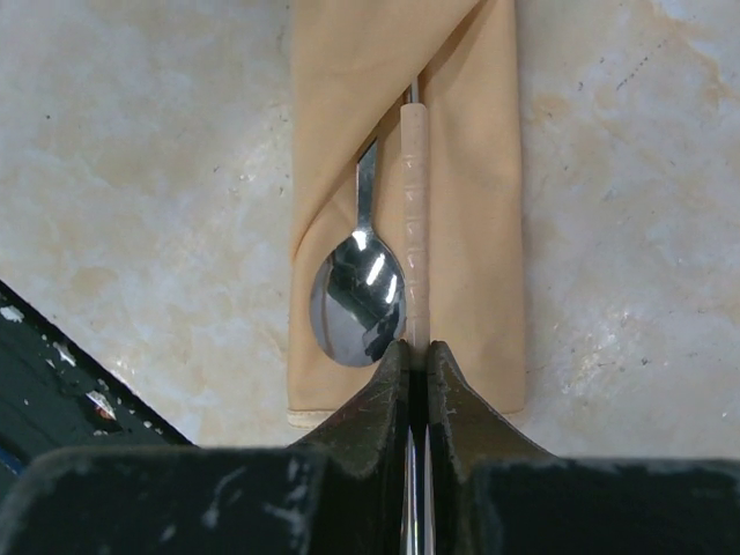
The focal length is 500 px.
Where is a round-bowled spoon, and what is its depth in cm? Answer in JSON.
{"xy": [359, 282], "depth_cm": 18.8}
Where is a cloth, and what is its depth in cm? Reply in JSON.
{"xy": [369, 43], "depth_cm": 17.2}
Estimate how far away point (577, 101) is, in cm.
18.9
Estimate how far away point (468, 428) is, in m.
0.083
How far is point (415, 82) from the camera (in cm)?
17.6
